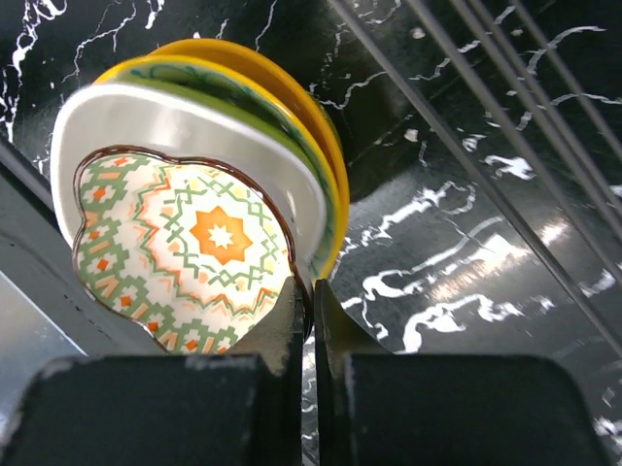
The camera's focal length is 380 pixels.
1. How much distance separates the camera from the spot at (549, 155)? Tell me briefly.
Roughly 0.186m from the viewpoint.
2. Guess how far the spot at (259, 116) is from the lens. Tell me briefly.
Approximately 0.133m.
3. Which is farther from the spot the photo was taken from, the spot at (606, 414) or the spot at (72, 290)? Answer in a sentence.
The spot at (72, 290) is more distant.
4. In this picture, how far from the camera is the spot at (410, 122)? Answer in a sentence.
I'd say 0.201m.
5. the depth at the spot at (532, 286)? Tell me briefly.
Roughly 0.218m from the viewpoint.
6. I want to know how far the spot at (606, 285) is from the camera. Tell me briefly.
0.203m, roughly.
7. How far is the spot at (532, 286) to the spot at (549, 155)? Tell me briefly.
Estimated: 0.076m.
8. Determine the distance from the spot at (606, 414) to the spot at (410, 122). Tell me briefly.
Just about 0.220m.
